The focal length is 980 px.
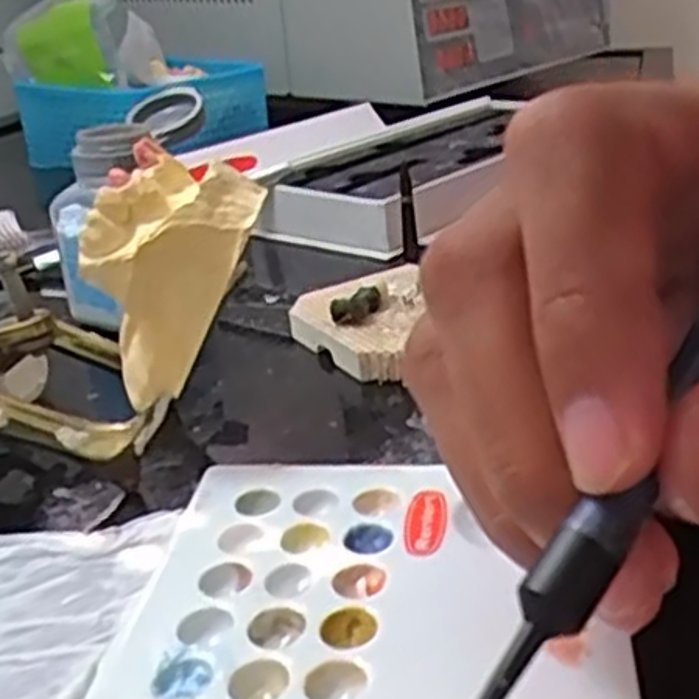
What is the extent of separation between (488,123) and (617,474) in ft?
1.467

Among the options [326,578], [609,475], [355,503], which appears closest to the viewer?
[609,475]

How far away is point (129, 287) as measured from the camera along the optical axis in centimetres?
22.8

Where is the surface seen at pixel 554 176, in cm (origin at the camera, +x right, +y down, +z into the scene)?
(2.6, -2.2, 12.0)

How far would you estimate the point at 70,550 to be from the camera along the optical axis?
9.14 inches

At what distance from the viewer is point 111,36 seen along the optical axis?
644mm

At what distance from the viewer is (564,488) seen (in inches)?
4.86

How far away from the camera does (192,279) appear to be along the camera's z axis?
234mm

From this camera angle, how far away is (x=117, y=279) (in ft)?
0.745

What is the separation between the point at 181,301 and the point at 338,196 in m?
0.194

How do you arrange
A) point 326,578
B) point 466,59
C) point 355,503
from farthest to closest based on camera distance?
point 466,59, point 355,503, point 326,578

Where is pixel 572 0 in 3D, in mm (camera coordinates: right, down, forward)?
(198, -311, 843)

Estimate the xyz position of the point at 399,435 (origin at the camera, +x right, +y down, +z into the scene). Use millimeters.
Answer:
(14, 23, 269)

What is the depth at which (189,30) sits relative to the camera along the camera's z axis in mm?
794

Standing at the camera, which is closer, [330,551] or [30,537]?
[330,551]

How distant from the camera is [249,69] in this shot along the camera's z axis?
2.215 feet

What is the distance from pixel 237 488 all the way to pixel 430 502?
4.5cm

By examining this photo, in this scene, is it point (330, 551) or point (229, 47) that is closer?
point (330, 551)

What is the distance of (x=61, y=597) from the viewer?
0.219 meters

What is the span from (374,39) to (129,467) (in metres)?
0.647

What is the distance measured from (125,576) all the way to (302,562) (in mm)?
45

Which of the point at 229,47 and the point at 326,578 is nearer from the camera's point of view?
the point at 326,578

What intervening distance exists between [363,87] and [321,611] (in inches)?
27.45
